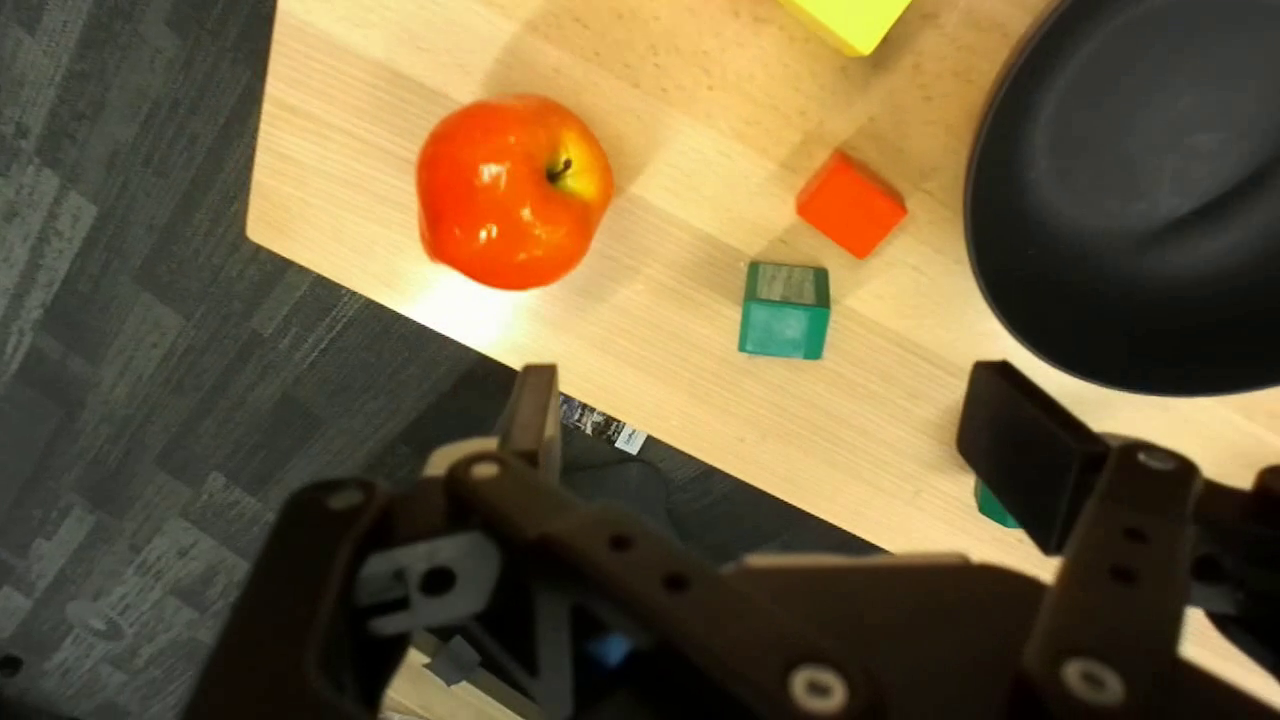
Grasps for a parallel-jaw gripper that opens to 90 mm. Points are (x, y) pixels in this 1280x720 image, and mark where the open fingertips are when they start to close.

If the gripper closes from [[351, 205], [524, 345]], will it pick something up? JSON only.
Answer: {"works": false, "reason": "misses"}

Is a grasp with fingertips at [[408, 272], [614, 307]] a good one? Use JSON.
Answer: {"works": false, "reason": "slips"}

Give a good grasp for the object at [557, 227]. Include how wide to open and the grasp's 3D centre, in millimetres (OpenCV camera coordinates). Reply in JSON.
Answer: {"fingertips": [[420, 109], [601, 272]], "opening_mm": 90, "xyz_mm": [-49, -66, 283]}

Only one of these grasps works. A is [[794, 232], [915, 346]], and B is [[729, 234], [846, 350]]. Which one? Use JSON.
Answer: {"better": "B", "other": "slips"}

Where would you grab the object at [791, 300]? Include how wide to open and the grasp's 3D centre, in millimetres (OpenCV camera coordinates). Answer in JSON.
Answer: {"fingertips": [[739, 239], [835, 347]], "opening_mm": 71, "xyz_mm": [67, -32, 340]}

